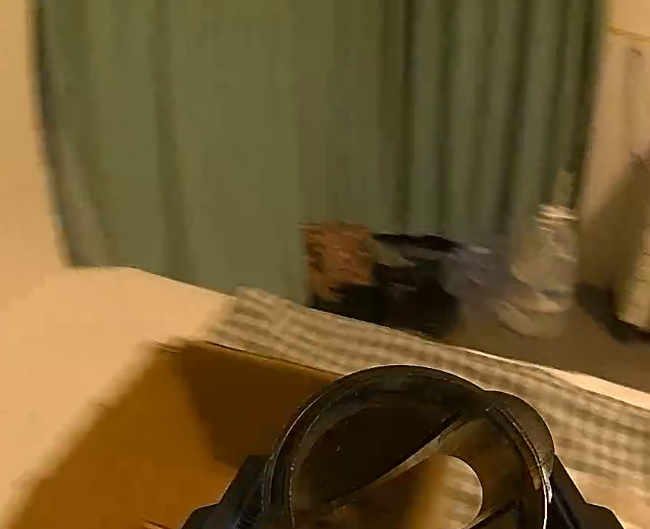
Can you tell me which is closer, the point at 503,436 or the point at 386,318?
the point at 503,436

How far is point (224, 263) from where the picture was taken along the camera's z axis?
1.286 metres

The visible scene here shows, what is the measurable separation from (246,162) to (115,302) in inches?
26.99

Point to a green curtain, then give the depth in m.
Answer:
(305, 56), 1.486 m

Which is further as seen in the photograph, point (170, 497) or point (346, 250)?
point (346, 250)

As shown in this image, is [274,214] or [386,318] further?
[386,318]

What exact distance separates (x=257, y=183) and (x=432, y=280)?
81.9 centimetres

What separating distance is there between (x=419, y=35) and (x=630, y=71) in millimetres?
905

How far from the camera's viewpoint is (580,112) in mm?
1671

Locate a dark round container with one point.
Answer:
[411,498]

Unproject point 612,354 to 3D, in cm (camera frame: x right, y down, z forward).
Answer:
(103.9, 29.8, 143.2)

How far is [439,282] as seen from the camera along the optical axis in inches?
68.21

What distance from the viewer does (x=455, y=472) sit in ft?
1.202

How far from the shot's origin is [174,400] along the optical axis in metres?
0.356

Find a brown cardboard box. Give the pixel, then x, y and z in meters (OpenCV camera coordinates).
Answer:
(131, 430), at (-0.151, 0.118, 0.314)

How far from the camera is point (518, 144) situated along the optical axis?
6.119 feet

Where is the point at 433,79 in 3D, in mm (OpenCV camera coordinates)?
(454, -855, 1956)

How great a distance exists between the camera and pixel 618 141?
159.7 cm

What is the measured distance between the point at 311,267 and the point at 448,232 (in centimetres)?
83.8

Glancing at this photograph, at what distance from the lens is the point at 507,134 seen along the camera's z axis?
1.897m
